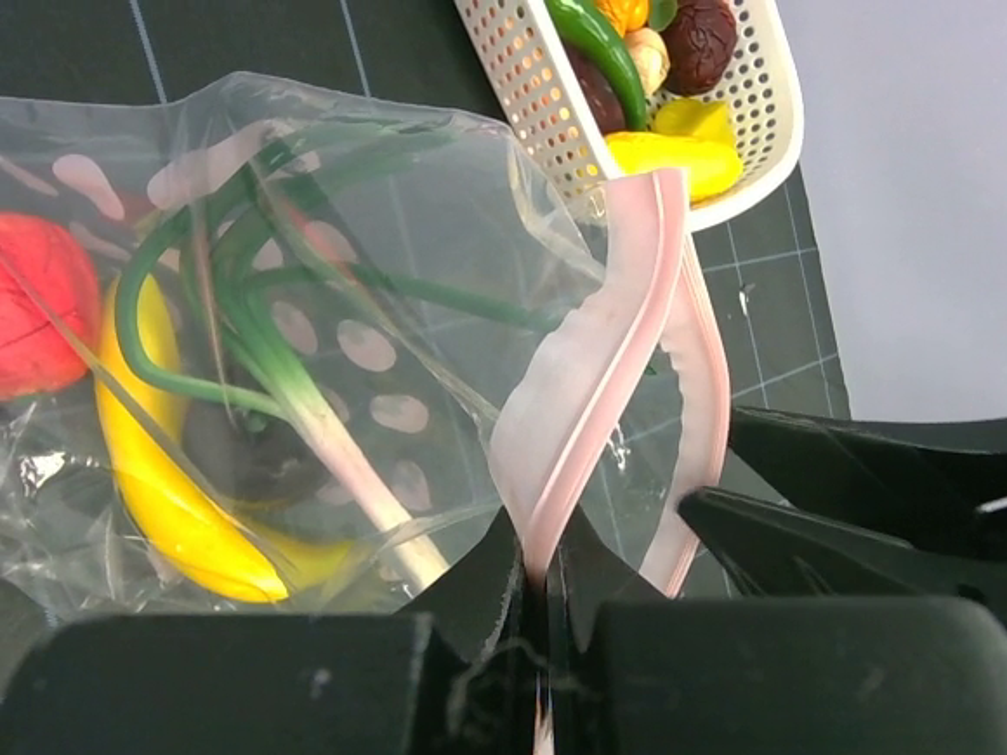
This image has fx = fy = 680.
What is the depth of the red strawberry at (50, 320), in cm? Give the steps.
Actual span: about 7.2 cm
Edges: (50, 223), (50, 391)
Apparent span = 391 - 223 = 168 px
Distance from the camera = focal length * actual span / apparent span = 680 * 7.2 / 168 = 29.1 cm
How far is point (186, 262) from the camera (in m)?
0.301
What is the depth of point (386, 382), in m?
0.313
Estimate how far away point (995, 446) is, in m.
0.204
